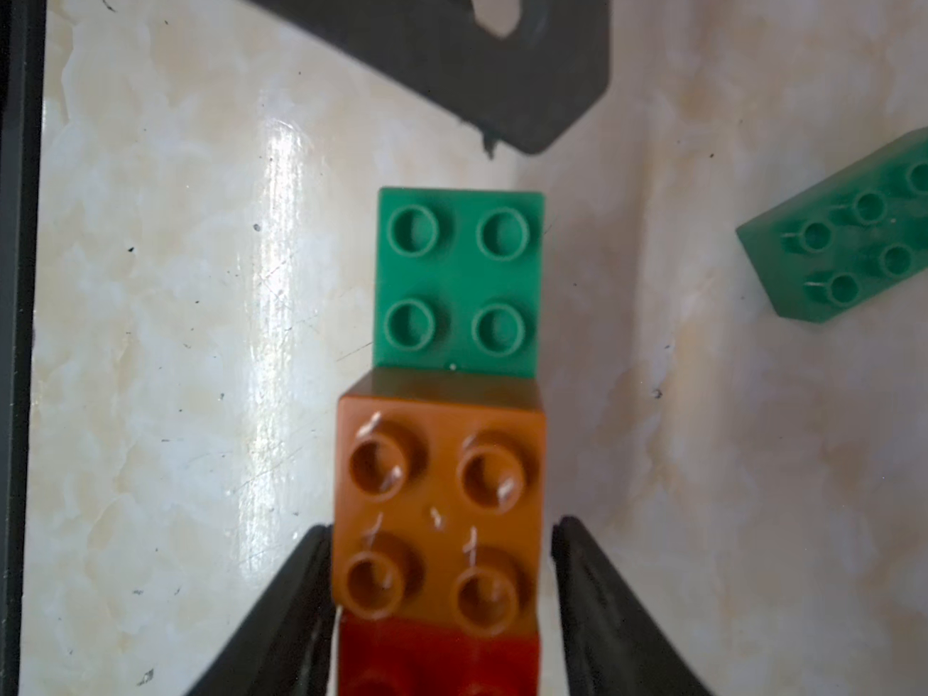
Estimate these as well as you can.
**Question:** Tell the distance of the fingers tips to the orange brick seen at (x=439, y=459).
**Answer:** 1.3 in.

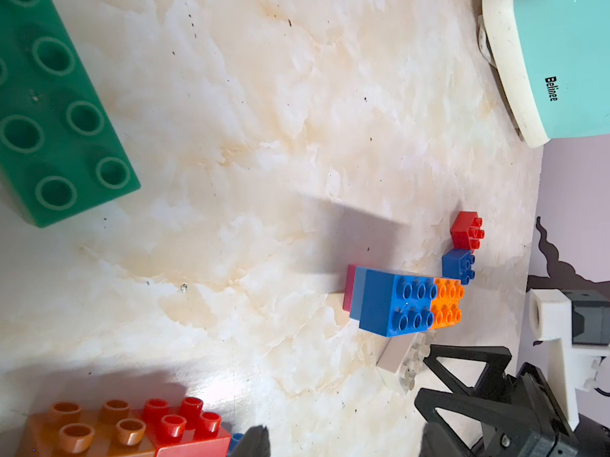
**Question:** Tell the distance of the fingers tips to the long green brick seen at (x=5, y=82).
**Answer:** 5.0 in.

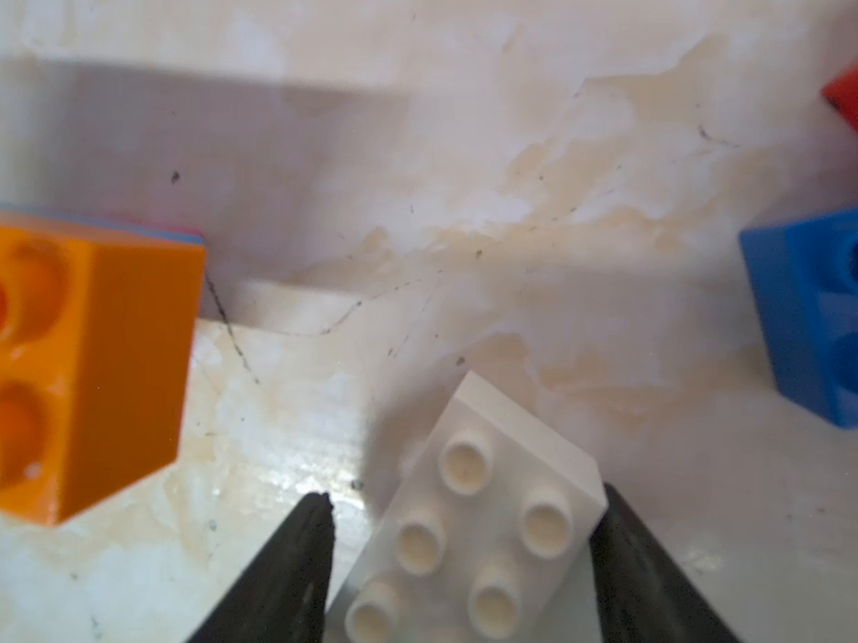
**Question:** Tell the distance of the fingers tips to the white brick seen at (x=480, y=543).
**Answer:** 0.6 in.

